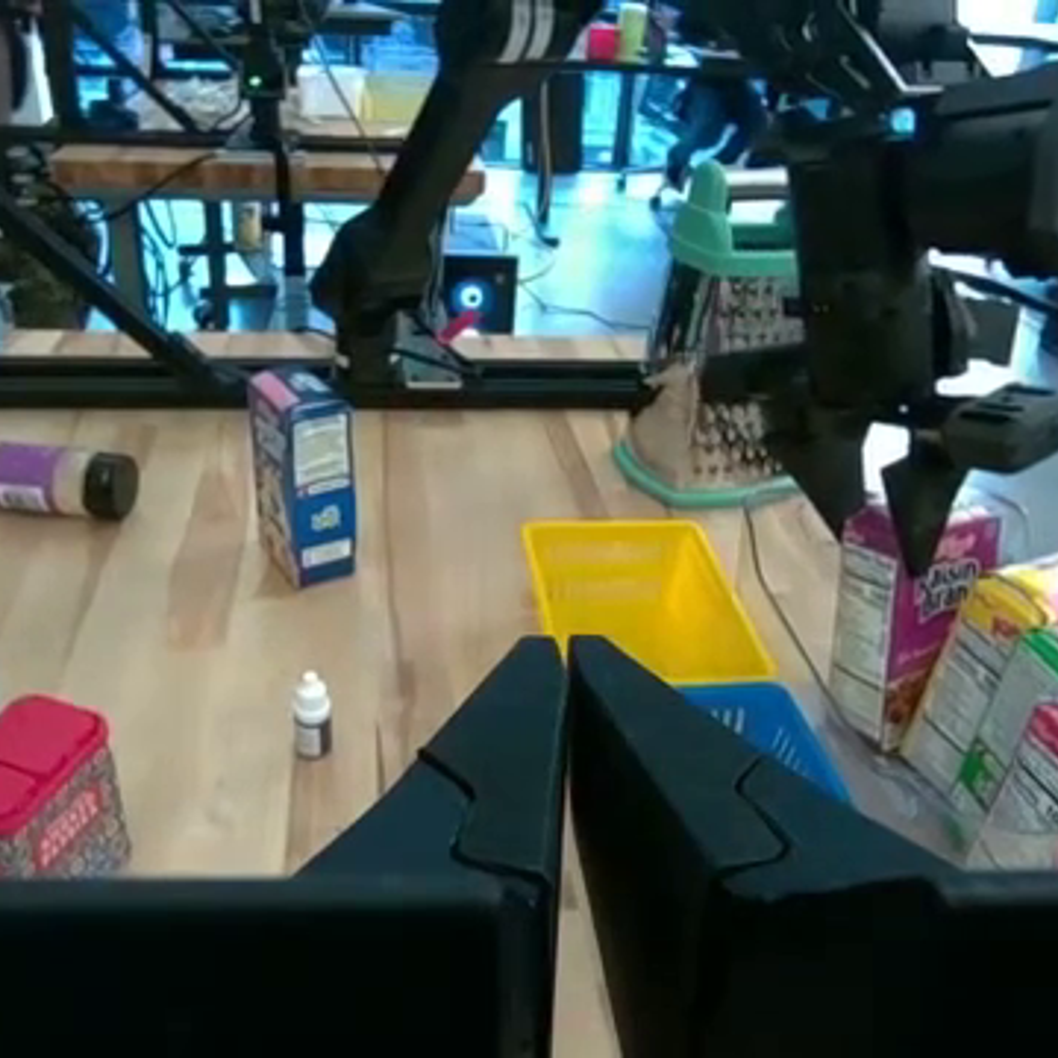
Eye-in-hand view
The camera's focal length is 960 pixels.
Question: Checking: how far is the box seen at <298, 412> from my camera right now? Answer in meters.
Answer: 0.557 m

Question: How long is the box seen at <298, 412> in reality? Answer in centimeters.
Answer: 13.5 cm

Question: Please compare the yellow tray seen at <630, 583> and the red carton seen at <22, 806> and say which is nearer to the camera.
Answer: The red carton

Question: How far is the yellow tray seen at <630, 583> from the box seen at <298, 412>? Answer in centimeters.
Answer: 23.0 cm

